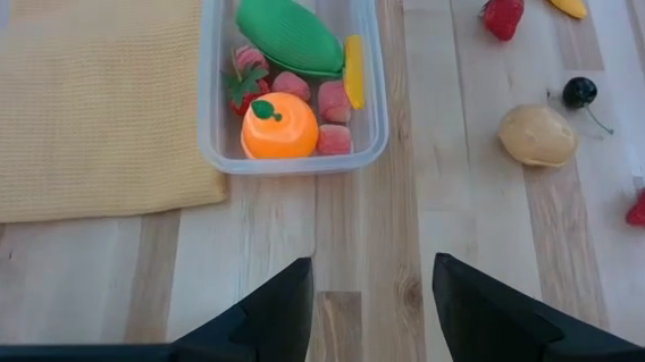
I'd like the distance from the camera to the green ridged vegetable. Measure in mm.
about 269 mm
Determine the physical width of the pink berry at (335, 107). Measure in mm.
about 23 mm
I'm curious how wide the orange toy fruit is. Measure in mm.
about 49 mm
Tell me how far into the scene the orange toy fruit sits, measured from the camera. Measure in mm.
about 239 mm
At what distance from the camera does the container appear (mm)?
about 251 mm
